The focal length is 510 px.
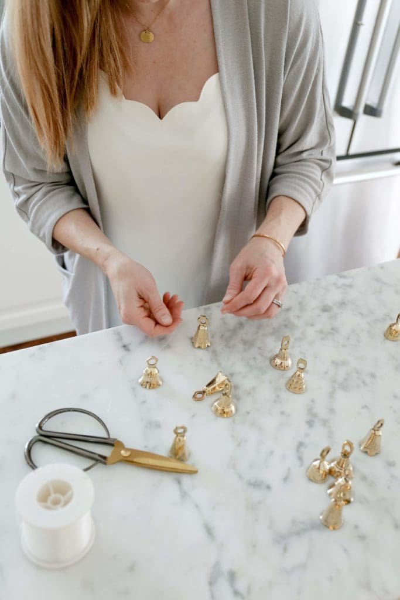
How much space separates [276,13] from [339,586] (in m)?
0.91

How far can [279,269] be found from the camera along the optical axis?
36.1 inches

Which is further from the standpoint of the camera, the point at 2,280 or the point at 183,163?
the point at 2,280

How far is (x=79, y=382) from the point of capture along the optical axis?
0.74 metres

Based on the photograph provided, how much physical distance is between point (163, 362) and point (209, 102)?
0.50 m

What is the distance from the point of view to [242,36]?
93 centimetres

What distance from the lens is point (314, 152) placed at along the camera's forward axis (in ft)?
3.62

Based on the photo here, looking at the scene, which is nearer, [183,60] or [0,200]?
[183,60]

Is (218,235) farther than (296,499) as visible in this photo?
Yes

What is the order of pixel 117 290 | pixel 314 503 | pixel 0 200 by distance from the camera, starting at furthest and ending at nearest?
pixel 0 200, pixel 117 290, pixel 314 503

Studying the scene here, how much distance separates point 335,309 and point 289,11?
54cm

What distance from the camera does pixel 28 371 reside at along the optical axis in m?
0.75

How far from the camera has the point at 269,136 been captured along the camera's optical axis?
1031 mm

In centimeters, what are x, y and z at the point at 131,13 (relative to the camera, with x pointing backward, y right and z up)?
(-96, -13, 54)

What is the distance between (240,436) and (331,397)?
0.16 meters

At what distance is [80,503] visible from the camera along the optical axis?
0.51 metres

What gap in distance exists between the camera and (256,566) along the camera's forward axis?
21.8 inches

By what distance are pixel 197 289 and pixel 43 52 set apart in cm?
59

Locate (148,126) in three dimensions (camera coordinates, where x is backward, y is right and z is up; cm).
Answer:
(-97, -10, 33)

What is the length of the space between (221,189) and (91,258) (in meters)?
0.31

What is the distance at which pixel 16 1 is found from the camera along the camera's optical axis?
0.83 m

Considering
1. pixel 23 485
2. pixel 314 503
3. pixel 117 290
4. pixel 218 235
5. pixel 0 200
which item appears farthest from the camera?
pixel 0 200

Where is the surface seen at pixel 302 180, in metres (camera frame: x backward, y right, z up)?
(-1.07, 0.21, 0.25)
